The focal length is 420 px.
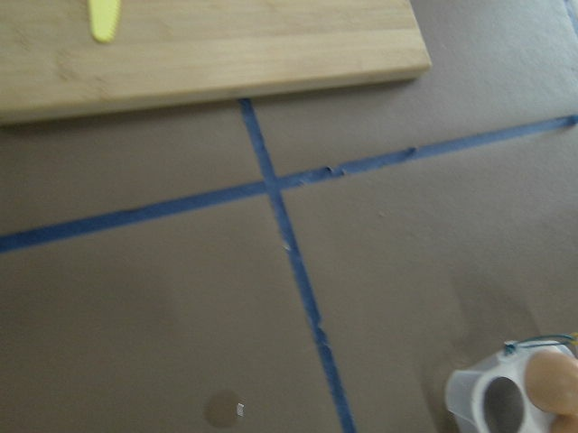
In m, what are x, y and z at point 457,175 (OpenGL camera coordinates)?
(0.151, 0.039, -0.377)

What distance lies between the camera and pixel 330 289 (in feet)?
1.03

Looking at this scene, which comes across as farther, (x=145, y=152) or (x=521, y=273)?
(x=521, y=273)

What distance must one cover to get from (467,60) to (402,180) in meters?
0.16

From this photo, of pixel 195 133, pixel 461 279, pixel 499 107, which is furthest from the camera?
pixel 499 107

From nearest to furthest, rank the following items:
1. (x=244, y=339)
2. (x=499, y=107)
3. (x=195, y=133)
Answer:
(x=244, y=339) → (x=195, y=133) → (x=499, y=107)

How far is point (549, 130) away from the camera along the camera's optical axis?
424 millimetres

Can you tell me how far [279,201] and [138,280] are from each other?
0.11 metres

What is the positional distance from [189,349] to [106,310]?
0.193 feet

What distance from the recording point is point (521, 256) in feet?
1.23

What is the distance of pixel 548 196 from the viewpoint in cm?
40.3

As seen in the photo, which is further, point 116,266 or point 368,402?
point 368,402

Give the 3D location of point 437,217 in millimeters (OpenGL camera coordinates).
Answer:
(126, 1, -359)

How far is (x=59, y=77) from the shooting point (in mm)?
276

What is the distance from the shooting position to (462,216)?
0.37 meters

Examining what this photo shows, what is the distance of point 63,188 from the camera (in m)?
0.28

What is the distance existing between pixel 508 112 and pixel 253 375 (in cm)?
34.4

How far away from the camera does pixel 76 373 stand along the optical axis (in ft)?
0.84

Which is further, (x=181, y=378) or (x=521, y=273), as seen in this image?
(x=521, y=273)

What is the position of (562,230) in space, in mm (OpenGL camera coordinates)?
(258, -11, -397)

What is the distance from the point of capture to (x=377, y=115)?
0.36 m

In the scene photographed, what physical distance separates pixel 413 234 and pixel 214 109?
0.617 feet

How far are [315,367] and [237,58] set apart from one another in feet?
0.77
